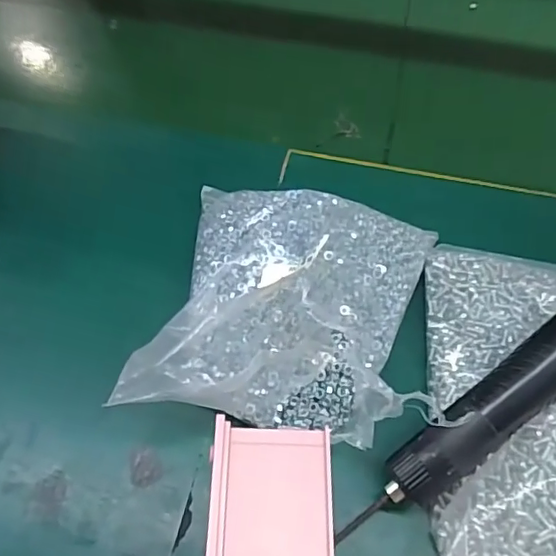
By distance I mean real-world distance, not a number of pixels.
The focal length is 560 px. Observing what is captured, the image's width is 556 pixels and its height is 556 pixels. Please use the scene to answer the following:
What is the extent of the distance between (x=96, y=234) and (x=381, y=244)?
30.0 centimetres

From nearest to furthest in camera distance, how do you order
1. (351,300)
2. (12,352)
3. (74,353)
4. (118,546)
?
(118,546) < (351,300) < (12,352) < (74,353)

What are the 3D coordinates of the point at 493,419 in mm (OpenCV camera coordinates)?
(125, 82, 322)

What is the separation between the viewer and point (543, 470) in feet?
1.087

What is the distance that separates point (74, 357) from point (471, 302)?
0.356 m

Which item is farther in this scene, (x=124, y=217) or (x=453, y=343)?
(x=124, y=217)

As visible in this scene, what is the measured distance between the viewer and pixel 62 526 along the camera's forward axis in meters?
0.338

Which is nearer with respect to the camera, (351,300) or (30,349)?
(351,300)

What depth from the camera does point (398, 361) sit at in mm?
401

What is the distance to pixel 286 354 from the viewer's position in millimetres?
373

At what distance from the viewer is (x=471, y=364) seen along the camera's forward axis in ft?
1.235

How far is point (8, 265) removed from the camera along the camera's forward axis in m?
0.480

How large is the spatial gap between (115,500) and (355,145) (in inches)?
14.32

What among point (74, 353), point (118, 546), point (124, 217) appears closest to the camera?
point (118, 546)

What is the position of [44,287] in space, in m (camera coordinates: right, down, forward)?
(-0.211, 0.009, 0.503)

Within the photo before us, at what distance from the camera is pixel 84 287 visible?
21.07 inches

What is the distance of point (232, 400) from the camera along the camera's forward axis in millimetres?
367

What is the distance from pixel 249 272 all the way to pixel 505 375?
17.6 cm

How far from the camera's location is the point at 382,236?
1.310 feet

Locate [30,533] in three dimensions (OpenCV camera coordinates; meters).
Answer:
(-0.149, 0.154, 0.336)

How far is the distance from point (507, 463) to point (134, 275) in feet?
1.281

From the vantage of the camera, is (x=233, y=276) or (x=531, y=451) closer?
(x=531, y=451)

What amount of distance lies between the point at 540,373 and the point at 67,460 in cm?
29.9
